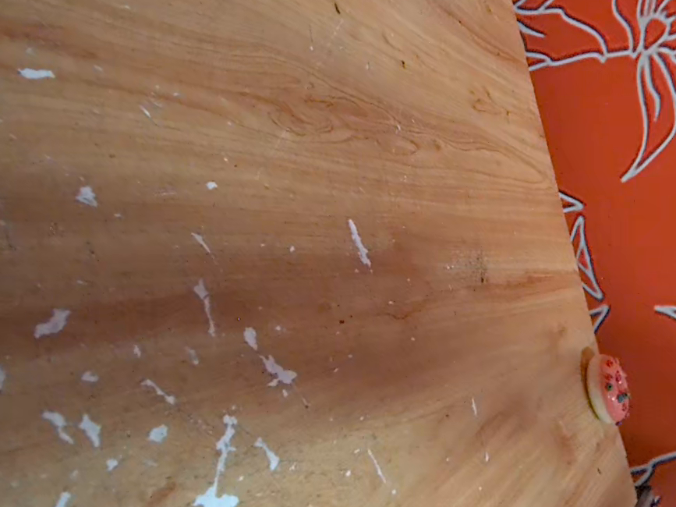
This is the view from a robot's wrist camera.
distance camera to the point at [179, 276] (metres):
0.243
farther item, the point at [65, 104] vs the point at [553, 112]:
point at [553, 112]
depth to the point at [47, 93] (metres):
0.229
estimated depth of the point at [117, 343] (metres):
0.221
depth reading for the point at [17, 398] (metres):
0.198
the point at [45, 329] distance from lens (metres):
0.208
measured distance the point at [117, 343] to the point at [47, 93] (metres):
0.088
